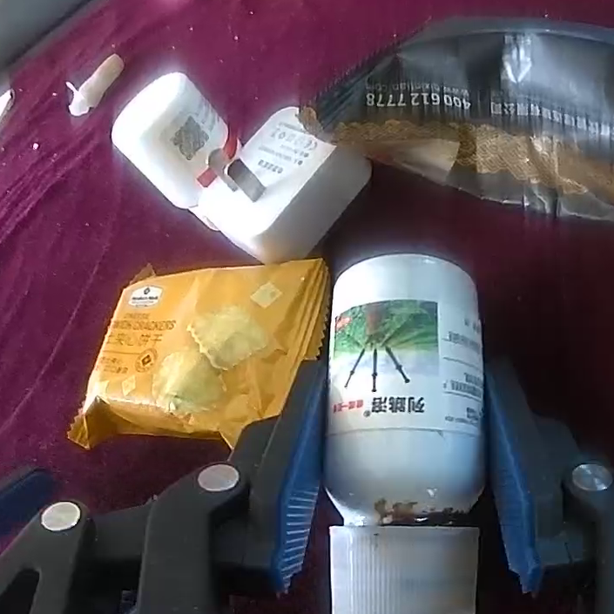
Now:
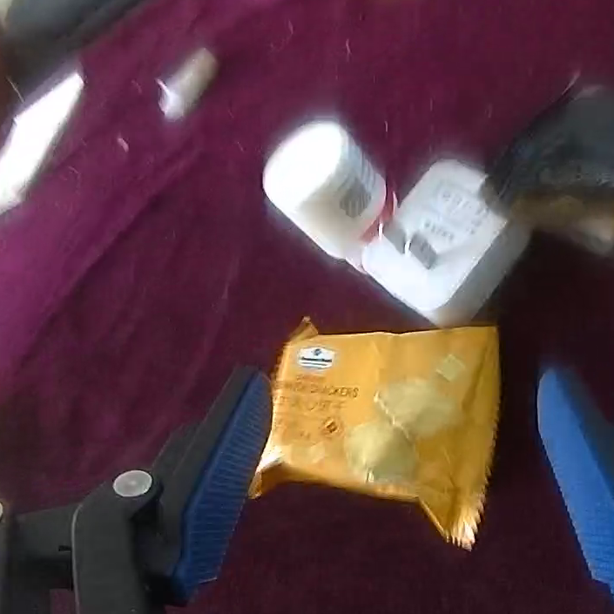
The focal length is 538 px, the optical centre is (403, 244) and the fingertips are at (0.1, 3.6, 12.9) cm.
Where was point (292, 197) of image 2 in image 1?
[133, 140]
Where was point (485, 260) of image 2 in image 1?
[310, 188]
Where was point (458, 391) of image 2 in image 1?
[272, 319]
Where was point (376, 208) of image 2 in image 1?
[213, 149]
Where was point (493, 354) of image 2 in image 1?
[317, 285]
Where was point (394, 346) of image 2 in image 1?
[216, 278]
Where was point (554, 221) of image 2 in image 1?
[388, 151]
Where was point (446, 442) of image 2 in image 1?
[255, 373]
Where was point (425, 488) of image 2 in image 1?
[230, 422]
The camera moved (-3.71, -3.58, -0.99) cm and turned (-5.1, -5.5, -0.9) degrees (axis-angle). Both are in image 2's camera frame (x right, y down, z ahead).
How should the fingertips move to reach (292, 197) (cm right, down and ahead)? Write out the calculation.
In image 1: (133, 140)
Lens distortion: too large to triangulate
Estimated depth ≈ 16.9 cm
Right of the camera = (x − centre x) × depth / focal length = (292 − 403) × 16.9 / 538 = -3.5 cm
Down from the camera = (y − centre y) × depth / focal length = (197 − 244) × 16.9 / 538 = -1.5 cm
Offset = (right, down, depth) − fingertips = (-3.5, -1.5, 16.9) − (0.1, 3.6, 12.9) = (-3.6, -5.1, 4.0) cm
Between the fingers? no
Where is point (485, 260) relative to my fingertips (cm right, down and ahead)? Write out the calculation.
In image 1: (310, 188)
Lens distortion: small
With the camera's turn undone = (310, 188) rotated by (5.1, 5.5, 0.9) degrees = (363, 139)
Disparity in x = 363 − 485 = -122 px
Pixels from centre = 363 − 403 = -40 px
Depth = (focal length × move right − pixels from centre × move ahead) / disparity = (538 × (-3.71) − (-40) × (-0.99)) / (-122) = (-1995.98 − 39.6) / (-122) = -2035.58 / (-122) = 16.7 cm
Right of the camera = (x − centre x) × depth / focal length = (485 − 403) × 16.7 / 538 = 2.5 cm
Down from the camera = (y − centre y) × depth / focal length = (260 − 244) × 16.7 / 538 = 0.5 cm
Offset = (right, down, depth) − fingertips = (2.5, 0.5, 16.7) − (0.1, 3.6, 12.9) = (2.4, -3.1, 3.8) cm
Between the fingers? no
